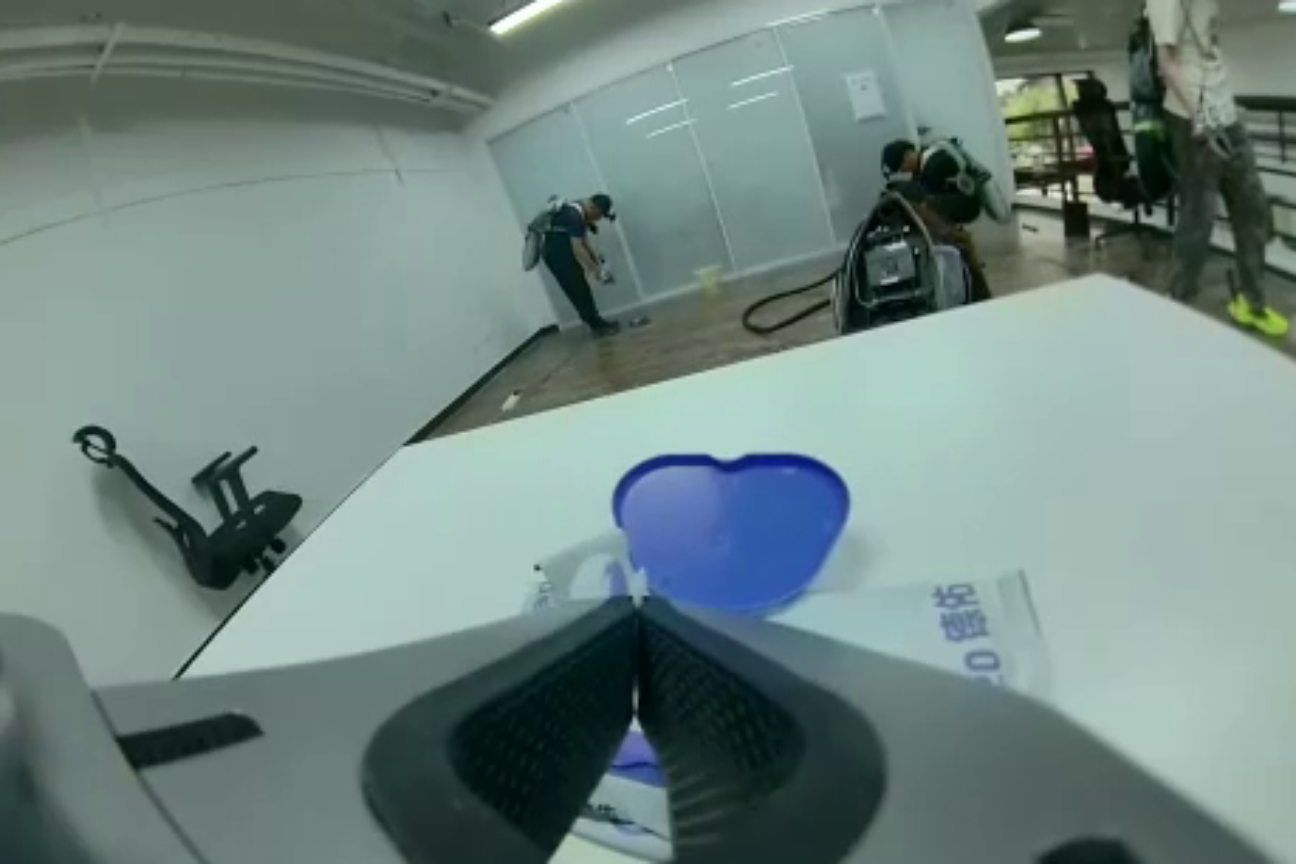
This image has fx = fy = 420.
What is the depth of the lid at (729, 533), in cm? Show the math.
Real size ≈ 9.7 cm
Edge pixels: (622, 533), (840, 533)
Size in the image = 840 - 622 = 218 px
Distance from the camera = focal length * real size / size in the image = 420 * 9.7 / 218 = 18.7 cm
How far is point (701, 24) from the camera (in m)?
3.187
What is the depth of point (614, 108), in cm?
369.2
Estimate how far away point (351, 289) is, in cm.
257.6
